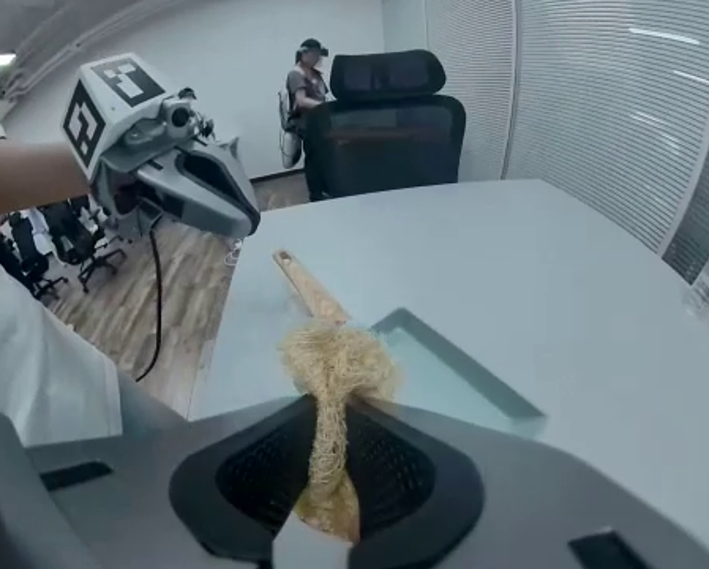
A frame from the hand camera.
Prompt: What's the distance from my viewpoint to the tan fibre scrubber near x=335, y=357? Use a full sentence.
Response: The estimated depth of the tan fibre scrubber near x=335, y=357 from the camera is 11.2 cm.

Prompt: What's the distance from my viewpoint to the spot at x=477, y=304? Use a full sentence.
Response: The estimated depth of the spot at x=477, y=304 from the camera is 29.7 cm.

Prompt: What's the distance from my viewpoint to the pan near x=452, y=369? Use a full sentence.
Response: The estimated depth of the pan near x=452, y=369 from the camera is 23.0 cm.

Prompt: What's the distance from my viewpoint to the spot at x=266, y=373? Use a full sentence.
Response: The estimated depth of the spot at x=266, y=373 from the camera is 24.4 cm.

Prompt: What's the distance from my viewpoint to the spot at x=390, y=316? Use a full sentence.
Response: The estimated depth of the spot at x=390, y=316 from the camera is 26.2 cm.

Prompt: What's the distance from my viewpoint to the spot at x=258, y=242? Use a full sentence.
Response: The estimated depth of the spot at x=258, y=242 from the camera is 45.3 cm.

